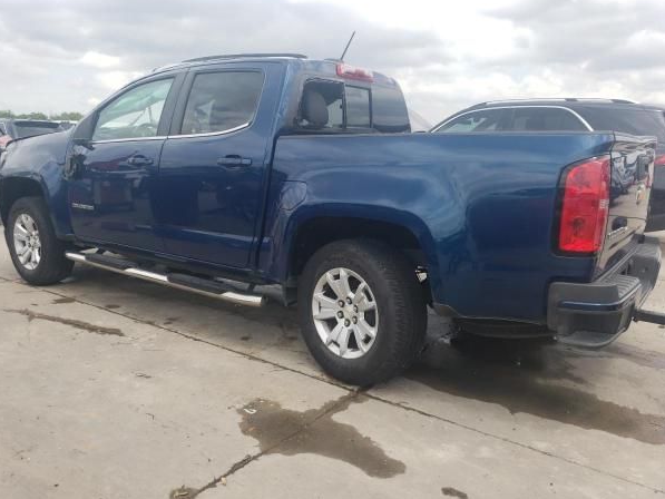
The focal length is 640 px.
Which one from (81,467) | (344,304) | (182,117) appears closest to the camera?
(81,467)

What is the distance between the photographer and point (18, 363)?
3937 millimetres

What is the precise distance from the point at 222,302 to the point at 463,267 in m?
2.81

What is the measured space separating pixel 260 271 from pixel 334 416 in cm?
112

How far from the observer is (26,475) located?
271 centimetres

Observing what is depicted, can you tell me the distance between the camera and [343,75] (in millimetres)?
4506

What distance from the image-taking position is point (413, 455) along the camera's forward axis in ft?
9.74

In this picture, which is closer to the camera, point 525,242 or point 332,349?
point 525,242

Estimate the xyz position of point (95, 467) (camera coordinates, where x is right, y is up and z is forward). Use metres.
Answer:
(-1.04, -0.95, 2.79)

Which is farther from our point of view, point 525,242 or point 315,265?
point 315,265

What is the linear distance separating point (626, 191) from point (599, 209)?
500 mm

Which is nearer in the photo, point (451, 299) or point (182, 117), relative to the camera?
point (451, 299)

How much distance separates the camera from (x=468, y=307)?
3.25 metres

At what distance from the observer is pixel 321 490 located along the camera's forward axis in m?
2.66

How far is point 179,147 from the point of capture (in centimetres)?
435

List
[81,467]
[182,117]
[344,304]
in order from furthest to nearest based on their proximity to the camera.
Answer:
[182,117], [344,304], [81,467]

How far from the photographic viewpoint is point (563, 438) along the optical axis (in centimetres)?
317

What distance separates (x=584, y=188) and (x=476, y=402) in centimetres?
138

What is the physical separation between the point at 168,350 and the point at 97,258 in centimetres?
135

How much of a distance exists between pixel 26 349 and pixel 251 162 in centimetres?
194

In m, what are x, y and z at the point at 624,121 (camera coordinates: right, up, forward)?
(3.30, 1.44, 7.21)

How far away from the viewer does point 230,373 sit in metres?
3.86

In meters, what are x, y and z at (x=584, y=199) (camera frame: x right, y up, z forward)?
(1.13, 0.22, 2.87)
